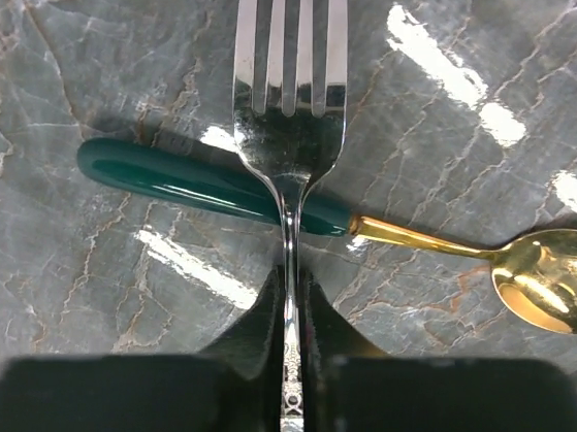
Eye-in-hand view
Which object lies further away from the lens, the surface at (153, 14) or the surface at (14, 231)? Of the surface at (153, 14) and the surface at (14, 231), the more remote from the camera is the surface at (14, 231).
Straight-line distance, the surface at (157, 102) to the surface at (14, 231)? From the surface at (157, 102) to the surface at (14, 231) it is 8.0 centimetres.
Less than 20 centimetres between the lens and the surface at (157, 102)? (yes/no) yes
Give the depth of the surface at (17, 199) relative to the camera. Seen from the camera, the surface at (17, 199) lies at a depth of 14.3 centimetres.
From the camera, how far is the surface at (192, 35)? The camera is separated from the surface at (192, 35) by 11.0 centimetres.
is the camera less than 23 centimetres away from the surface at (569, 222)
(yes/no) yes
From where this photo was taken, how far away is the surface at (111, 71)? The surface at (111, 71) lies at roughly 11.7 centimetres from the camera.
